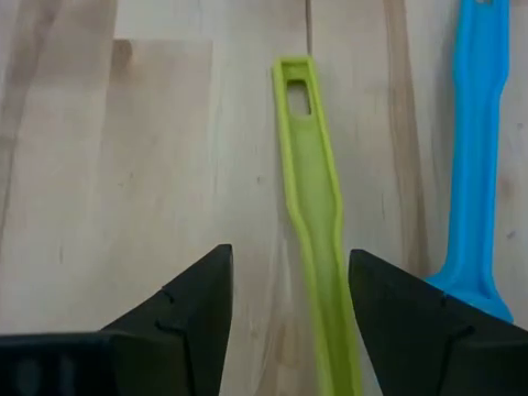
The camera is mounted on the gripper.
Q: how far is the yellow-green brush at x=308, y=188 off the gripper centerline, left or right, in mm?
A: right: 8 millimetres
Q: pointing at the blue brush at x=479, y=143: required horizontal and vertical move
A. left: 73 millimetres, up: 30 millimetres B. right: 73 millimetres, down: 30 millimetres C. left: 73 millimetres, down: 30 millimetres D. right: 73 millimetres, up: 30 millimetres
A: D.
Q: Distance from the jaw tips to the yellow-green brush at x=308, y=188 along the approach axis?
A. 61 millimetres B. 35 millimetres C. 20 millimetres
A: B.
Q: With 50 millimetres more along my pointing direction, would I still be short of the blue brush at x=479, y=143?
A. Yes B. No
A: B.
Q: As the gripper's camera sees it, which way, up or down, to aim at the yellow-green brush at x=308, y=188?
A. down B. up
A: B.
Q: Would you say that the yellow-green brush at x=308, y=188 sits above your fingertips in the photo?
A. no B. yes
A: B.
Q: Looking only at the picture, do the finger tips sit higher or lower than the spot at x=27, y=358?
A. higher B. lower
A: A.
